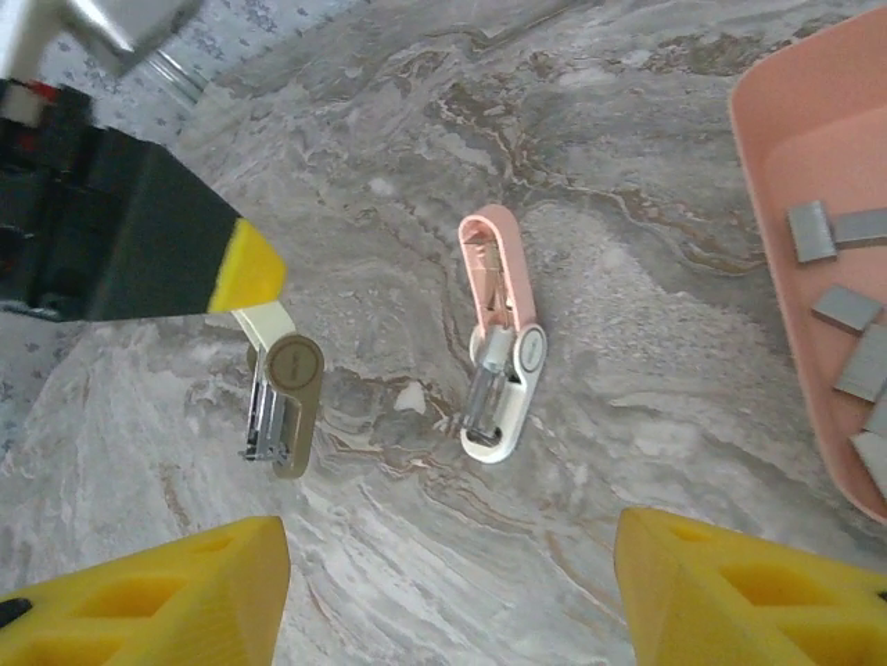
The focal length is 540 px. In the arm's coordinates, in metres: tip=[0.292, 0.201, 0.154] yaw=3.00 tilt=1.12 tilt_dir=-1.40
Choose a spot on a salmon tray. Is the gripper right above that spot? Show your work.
Salmon tray: pixel (819, 125)
Going straight down, the gripper lands at: (664, 612)
Error right in the picture ≈ 0.111 m
Error up in the picture ≈ 0.176 m
Picture right, in the arm's axes = (cos(yaw), sin(yaw)) = (cos(3.00), sin(3.00)) = (-0.990, 0.141)
Picture up, in the arm's axes = (-sin(yaw), cos(yaw)) = (-0.141, -0.990)
Move = error right × picture right + error up × picture up = 0.111 × (-0.990, 0.141) + 0.176 × (-0.141, -0.990) = (-0.135, -0.159) m
Goal = tip + move = (0.292, 0.201) + (-0.135, -0.159) = (0.157, 0.042) m
Length of the move = √((-0.135)² + (-0.159)²) = 0.209 m
Lined up (within 0.02 m)? 0.209 ≥ 0.02, so no
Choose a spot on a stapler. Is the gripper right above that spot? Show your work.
Stapler: pixel (495, 340)
Going straight down, the gripper lands at: (664, 612)
Error right in the picture ≈ -0.043 m
Error up in the picture ≈ 0.115 m
Picture right, in the arm's axes = (cos(yaw), sin(yaw)) = (cos(3.00), sin(3.00)) = (-0.990, 0.141)
Picture up, in the arm's axes = (-sin(yaw), cos(yaw)) = (-0.141, -0.990)
Move = error right × picture right + error up × picture up = -0.043 × (-0.990, 0.141) + 0.115 × (-0.141, -0.990) = (0.026, -0.120) m
Goal = tip + move = (0.292, 0.201) + (0.026, -0.120) = (0.318, 0.081) m
Length of the move = √(0.026² + (-0.120)²) = 0.123 m
Lined up (within 0.02 m)? 0.123 ≥ 0.02, so no
